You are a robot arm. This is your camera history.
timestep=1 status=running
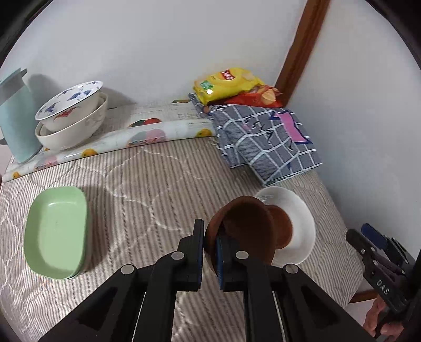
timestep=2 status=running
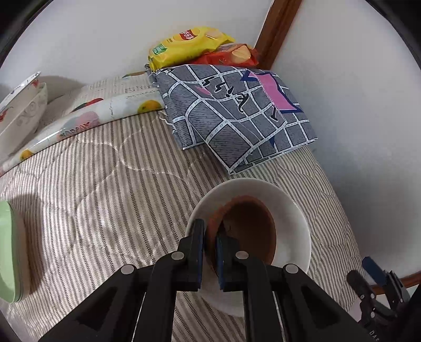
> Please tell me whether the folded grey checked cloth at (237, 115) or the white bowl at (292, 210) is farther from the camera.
the folded grey checked cloth
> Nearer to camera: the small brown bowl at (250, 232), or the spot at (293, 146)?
the small brown bowl at (250, 232)
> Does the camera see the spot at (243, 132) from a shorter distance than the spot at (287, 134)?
yes
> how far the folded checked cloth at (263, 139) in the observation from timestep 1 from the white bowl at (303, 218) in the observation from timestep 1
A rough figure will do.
7 in
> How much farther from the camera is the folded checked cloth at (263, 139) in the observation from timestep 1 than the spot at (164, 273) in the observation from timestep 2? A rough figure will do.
10 in
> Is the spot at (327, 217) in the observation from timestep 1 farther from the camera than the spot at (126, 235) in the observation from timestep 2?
yes
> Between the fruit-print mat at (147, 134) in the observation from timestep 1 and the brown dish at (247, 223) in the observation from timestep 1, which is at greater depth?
the fruit-print mat
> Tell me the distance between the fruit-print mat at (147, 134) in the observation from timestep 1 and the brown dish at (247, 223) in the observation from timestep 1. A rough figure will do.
10 in
